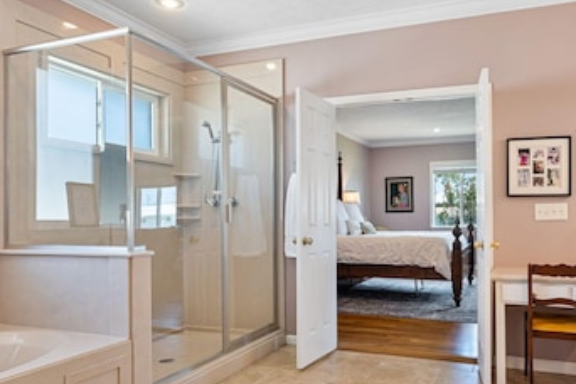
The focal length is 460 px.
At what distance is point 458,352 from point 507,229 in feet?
3.62

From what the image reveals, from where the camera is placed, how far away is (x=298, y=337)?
10.9ft

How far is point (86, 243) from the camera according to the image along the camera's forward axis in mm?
3082

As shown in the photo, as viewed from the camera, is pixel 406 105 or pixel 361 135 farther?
pixel 361 135

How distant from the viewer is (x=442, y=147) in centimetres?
925

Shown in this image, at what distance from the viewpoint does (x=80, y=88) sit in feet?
10.7

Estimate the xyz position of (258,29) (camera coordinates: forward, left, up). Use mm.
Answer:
(4139, 229, 1410)

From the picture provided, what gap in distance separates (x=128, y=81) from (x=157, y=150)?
766 millimetres

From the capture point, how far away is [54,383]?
2139 mm

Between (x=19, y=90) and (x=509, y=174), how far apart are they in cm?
337

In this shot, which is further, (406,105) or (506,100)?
(406,105)

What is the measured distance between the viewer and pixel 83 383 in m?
2.27

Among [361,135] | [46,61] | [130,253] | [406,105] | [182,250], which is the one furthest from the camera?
[361,135]

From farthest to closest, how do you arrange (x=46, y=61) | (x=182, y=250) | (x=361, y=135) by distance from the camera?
(x=361, y=135)
(x=182, y=250)
(x=46, y=61)

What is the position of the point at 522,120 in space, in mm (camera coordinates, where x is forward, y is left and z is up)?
(3242, -1745, 526)

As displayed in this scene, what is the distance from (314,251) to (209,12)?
2.09 m

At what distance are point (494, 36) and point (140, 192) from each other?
112 inches

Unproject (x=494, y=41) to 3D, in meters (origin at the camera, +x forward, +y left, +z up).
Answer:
(3.38, -1.57, 1.14)

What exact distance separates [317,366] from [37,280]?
1955mm

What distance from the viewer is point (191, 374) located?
299cm

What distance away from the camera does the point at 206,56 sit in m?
4.55

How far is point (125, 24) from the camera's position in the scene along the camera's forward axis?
13.1 ft

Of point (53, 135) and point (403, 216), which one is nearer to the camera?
point (53, 135)
